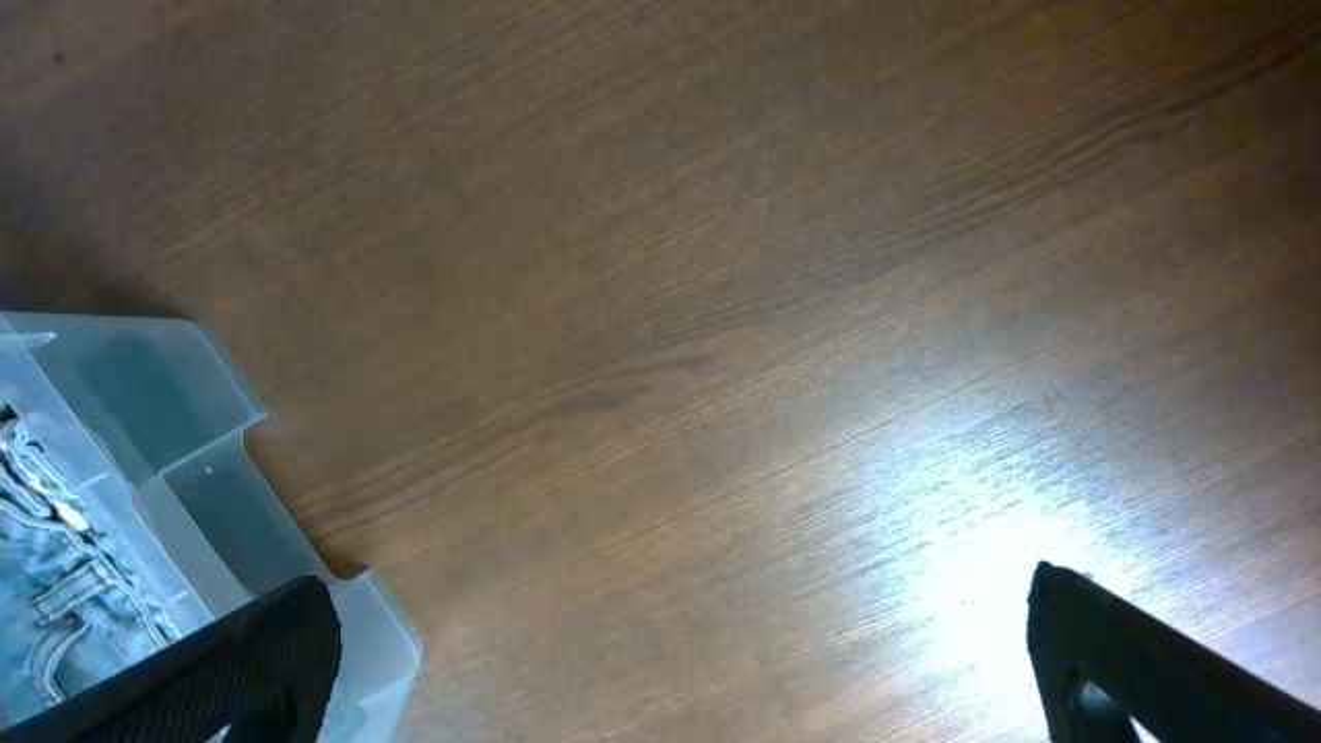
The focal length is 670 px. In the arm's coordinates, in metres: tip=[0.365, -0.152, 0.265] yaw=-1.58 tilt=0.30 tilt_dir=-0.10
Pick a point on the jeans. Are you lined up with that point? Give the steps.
Jeans: at (85, 626)
Spot straight below the gripper: (642, 367)
Offset right in the image ≈ -0.237 m
Offset up in the image ≈ -0.100 m
Image right, in the arm's axes = (cos(yaw), sin(yaw)) = (cos(-1.58), sin(-1.58)) = (-0.009, -1.000)
Image up, in the arm's axes = (-sin(yaw), cos(yaw)) = (1.000, -0.009)
Move = offset right × image right + offset up × image up = -0.237 × (-0.009, -1.000) + (-0.100) × (1.000, -0.009) = (-0.098, 0.238) m
New position = tip + move = (0.365, -0.152) + (-0.098, 0.238) = (0.267, 0.086) m
Length of the move = √((-0.098)² + 0.238²) = 0.257 m
Lined up (within 0.02 m)? 0.257 ≥ 0.02, so no
